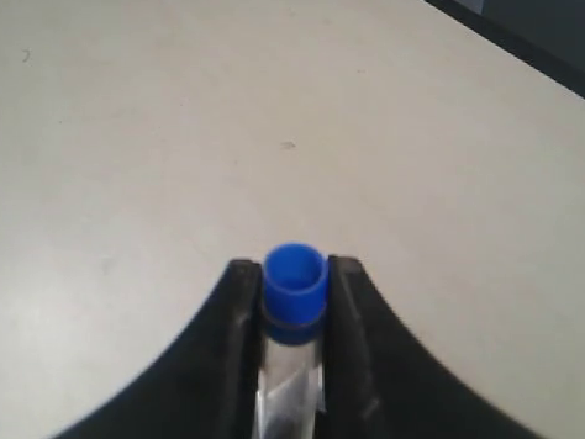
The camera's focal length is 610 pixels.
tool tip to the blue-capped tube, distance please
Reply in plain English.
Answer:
I estimate 14 millimeters.
